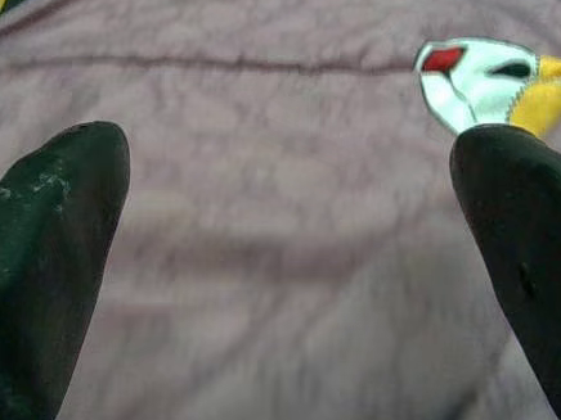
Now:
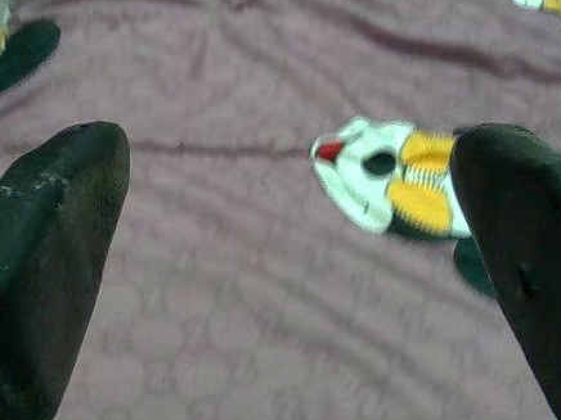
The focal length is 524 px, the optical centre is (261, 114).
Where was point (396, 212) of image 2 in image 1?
hidden
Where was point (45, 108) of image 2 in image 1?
[70, 17]
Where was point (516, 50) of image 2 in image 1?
out of view
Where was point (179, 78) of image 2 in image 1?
out of view
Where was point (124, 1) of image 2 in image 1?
out of view
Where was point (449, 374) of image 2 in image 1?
out of view
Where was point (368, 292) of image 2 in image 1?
hidden
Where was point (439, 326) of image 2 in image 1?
out of view
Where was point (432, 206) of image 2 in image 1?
out of view
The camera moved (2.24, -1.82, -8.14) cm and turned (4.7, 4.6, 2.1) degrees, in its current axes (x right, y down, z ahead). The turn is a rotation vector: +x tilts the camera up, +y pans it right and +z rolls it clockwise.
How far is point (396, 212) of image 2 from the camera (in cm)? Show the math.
In image 1: hidden, so can't triangulate
Depth ≈ 28.1 cm
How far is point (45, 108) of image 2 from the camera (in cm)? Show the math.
In image 1: (70, 17)
Lens distortion: small
Corrected for the turn = (70, 17) rotated by (-4.7, -4.6, -2.1) degrees = (21, 66)
Parallax in y = 66 - 108 = -42 px
Pixels from centre = 66 - 114 = -48 px
Depth = (focal length * move down - pixels from centre * move ahead) / parallax = (524 * (-1.82) - (-48) * (-8.14)) / (-42) = (-953.68 - 390.72) / (-42) = -1344.4 / (-42) = 32.0 cm
